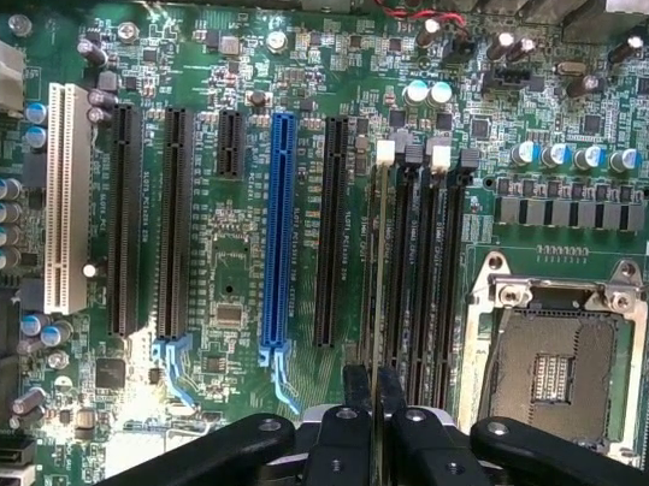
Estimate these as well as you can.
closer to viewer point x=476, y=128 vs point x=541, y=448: point x=541, y=448
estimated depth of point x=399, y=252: 188mm
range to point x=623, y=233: 192mm
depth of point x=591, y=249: 192mm
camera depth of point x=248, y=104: 187mm
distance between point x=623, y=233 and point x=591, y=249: 15mm
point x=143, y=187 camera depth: 188mm
